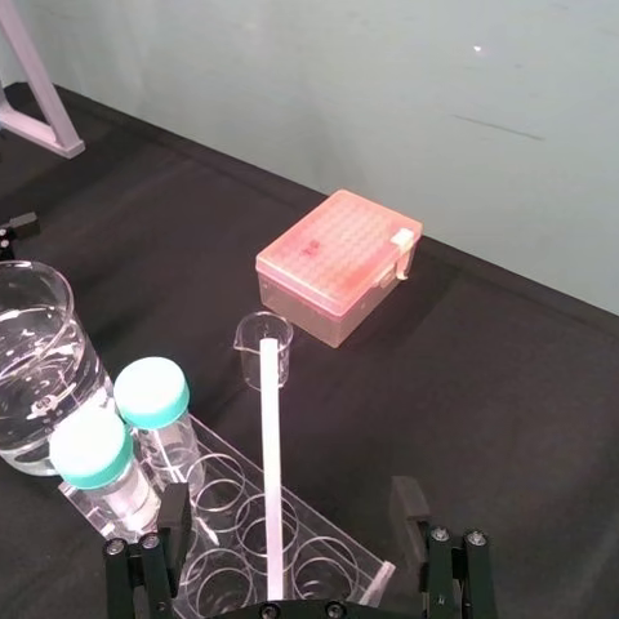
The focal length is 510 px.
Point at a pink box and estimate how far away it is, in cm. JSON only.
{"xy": [343, 257], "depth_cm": 39.2}
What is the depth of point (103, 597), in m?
0.293
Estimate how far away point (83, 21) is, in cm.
104.1
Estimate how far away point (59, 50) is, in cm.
116.6
